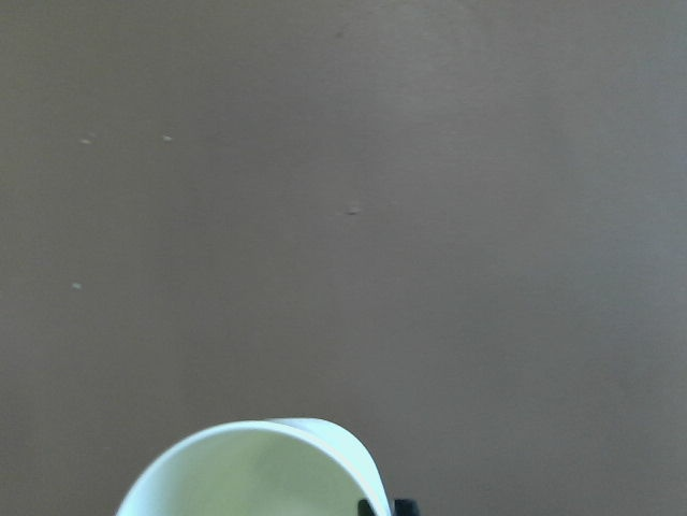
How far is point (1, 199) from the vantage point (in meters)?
0.287

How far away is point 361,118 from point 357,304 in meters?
0.096

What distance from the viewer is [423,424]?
9.23 inches

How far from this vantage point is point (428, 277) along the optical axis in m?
0.243

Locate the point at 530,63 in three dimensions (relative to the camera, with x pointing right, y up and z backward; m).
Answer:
(0.093, 0.096, -0.248)

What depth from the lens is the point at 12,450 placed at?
0.871 feet

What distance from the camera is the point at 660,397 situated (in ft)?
0.721

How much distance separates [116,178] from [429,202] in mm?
173

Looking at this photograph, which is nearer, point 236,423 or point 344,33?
point 236,423

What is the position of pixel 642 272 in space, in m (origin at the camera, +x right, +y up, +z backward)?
(0.137, -0.007, -0.228)

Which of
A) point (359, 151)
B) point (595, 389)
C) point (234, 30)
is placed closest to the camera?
point (595, 389)

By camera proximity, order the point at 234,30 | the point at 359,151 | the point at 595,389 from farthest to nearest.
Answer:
the point at 234,30, the point at 359,151, the point at 595,389

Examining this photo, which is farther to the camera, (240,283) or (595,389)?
(240,283)

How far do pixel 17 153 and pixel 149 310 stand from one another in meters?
0.127

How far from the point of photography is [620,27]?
9.58 inches

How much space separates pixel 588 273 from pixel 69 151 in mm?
285

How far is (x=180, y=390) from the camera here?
25.5 centimetres

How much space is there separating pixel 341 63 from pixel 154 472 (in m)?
0.211

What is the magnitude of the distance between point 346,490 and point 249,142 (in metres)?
0.178

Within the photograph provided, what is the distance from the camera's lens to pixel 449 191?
0.247 m

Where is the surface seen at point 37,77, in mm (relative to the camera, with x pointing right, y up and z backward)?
(-183, 106, -294)

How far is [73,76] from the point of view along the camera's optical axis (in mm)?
290
